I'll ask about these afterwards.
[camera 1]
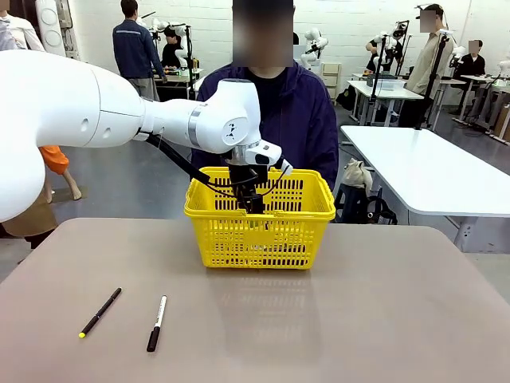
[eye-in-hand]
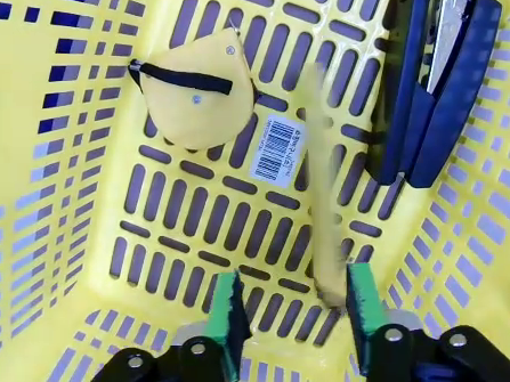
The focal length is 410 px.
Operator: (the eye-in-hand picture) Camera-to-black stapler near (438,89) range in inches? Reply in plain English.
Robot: Depth: 7.7 in.
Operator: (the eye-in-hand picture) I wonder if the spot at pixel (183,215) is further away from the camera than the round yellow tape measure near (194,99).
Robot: Yes.
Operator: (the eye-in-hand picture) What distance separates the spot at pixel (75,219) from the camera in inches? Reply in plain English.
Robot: Its depth is about 9.0 in.
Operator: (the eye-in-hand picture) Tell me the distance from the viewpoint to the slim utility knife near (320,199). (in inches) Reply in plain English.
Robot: About 9.4 in.
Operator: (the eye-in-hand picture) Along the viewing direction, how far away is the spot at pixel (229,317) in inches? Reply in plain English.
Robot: 4.9 in from the camera.
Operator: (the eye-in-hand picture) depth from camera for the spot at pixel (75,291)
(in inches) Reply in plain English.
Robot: I'd say 10.1 in.
